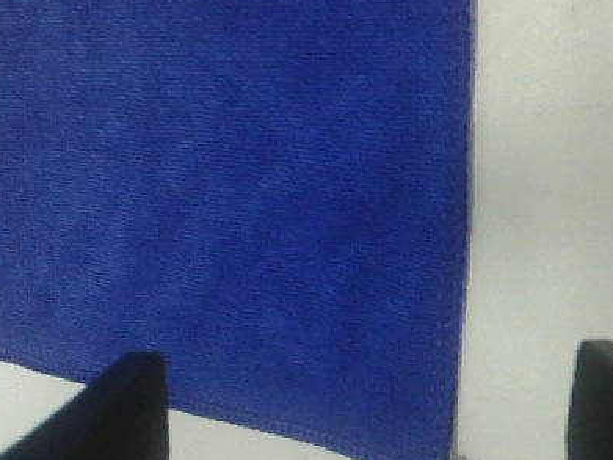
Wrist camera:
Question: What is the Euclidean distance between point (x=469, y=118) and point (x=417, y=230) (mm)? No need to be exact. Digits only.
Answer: 29

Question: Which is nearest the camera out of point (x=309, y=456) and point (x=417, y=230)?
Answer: point (x=417, y=230)

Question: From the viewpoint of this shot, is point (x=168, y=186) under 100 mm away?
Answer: no

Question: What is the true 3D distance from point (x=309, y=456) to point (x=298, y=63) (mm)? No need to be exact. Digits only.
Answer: 109

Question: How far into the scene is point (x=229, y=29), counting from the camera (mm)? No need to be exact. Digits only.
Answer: 190

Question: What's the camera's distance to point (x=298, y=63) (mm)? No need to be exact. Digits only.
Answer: 184

